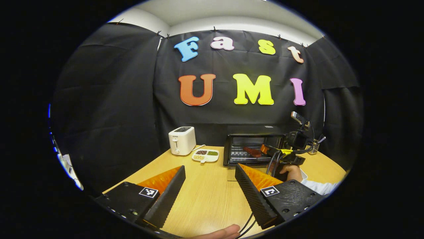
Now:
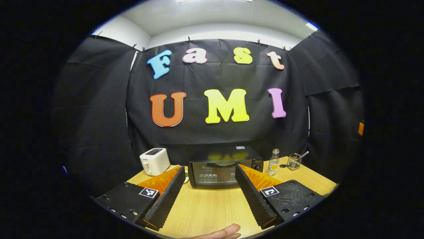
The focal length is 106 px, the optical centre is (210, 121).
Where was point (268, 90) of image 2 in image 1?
[290, 79]
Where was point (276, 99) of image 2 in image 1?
[297, 88]
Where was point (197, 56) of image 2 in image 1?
[224, 44]
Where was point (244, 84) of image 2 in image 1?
[269, 72]
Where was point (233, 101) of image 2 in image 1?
[259, 86]
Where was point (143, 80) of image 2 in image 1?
[171, 62]
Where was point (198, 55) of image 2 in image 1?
[225, 43]
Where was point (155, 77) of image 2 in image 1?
[183, 60]
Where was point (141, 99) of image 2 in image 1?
[169, 79]
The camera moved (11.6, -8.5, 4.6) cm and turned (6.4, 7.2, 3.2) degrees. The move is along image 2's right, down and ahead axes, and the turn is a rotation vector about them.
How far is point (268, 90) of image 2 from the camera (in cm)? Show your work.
Match in image 1: (290, 79)
Lens distortion: too large to triangulate
Depth by eye ~ 78.6 cm
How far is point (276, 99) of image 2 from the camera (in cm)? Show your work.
Match in image 1: (297, 88)
Lens distortion: too large to triangulate
Depth by eye ~ 77.6 cm
